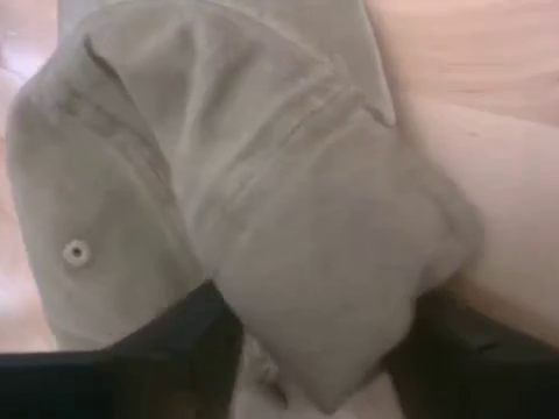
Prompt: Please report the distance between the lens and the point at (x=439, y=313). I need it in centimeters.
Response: 7.3 cm

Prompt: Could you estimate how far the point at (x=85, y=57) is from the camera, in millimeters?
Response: 114 mm

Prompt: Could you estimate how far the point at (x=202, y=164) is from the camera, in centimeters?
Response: 9.1 cm

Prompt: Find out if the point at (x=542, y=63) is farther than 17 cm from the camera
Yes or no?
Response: no

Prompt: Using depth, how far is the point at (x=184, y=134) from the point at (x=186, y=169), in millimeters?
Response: 10 mm

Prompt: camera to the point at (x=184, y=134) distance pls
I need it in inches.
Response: 3.8 in

